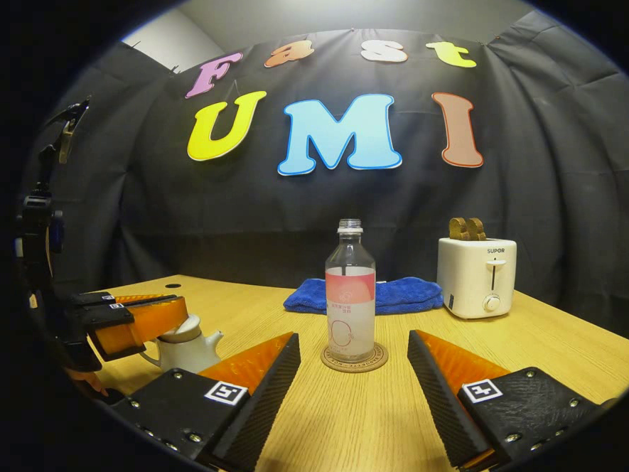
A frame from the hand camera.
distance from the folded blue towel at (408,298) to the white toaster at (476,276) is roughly 13 cm
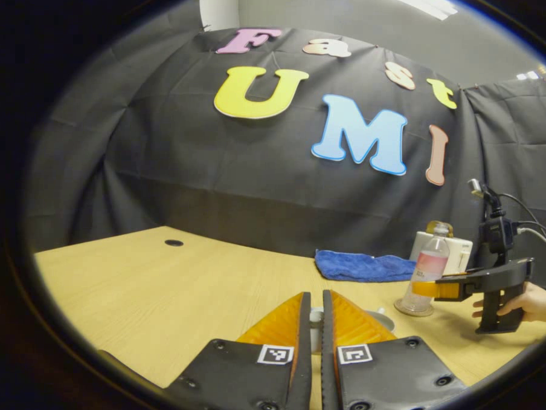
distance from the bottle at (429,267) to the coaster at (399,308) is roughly 11 cm
